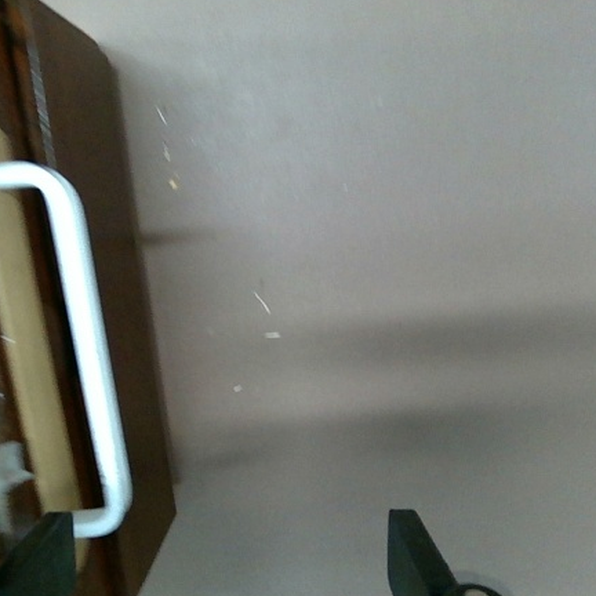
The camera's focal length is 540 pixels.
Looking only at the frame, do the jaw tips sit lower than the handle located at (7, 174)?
yes

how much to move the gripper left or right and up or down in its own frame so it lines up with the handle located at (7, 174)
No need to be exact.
4 in left, 5 in up

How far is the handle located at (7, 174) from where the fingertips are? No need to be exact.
6 in

